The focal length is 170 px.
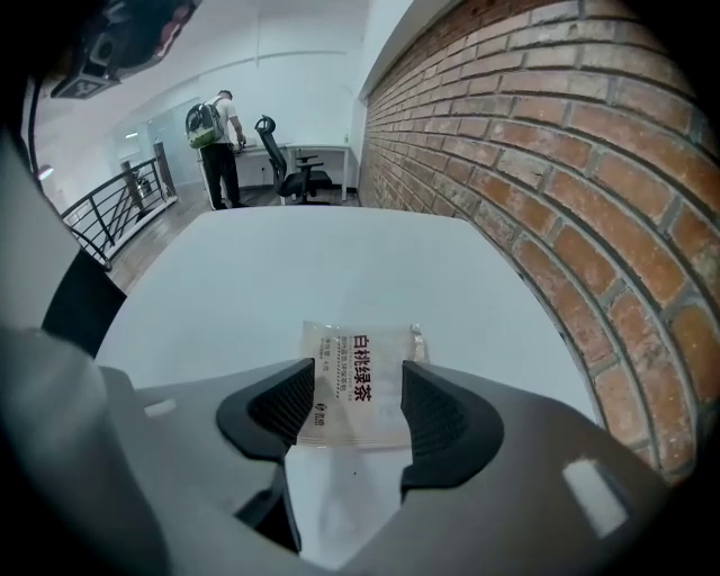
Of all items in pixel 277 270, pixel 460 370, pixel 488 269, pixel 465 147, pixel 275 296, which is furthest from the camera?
pixel 465 147

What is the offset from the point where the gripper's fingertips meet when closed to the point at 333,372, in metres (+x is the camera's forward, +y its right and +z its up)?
(0.003, -0.010, -0.011)

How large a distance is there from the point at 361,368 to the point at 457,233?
295 mm

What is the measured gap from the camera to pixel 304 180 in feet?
4.431

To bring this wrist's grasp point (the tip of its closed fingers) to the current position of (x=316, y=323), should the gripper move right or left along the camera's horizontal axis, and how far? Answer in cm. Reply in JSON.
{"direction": "left", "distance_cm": 2.8}

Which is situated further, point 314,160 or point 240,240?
point 314,160

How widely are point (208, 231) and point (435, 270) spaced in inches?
13.85

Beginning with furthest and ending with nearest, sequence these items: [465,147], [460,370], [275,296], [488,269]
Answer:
[465,147]
[488,269]
[275,296]
[460,370]

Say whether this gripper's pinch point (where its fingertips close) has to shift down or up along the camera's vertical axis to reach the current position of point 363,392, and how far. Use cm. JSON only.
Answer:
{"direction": "down", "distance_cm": 2.1}

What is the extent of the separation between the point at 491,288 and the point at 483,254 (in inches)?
3.30

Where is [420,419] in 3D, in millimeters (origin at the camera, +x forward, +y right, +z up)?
(69, 31, -69)

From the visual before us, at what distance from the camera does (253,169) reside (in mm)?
2042

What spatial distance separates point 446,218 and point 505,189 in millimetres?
132

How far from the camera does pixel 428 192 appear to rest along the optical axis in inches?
19.95

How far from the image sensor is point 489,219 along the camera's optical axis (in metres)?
0.278

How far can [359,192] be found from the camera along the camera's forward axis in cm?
215.4

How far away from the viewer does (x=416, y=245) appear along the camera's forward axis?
237mm

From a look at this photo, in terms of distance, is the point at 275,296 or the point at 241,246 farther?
the point at 241,246

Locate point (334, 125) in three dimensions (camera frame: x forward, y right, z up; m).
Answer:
(1.754, -0.313, 2.071)

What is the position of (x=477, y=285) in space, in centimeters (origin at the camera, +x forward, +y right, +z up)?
(19.4, 15.5, -0.4)

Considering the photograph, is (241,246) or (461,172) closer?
(241,246)

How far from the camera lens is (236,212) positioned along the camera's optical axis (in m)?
0.266

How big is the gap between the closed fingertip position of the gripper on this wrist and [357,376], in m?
0.015

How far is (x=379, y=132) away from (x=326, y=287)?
1.531 meters

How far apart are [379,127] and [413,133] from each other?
2.632 feet

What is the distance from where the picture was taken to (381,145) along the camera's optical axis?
104.4 cm

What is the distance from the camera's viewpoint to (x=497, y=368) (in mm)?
121
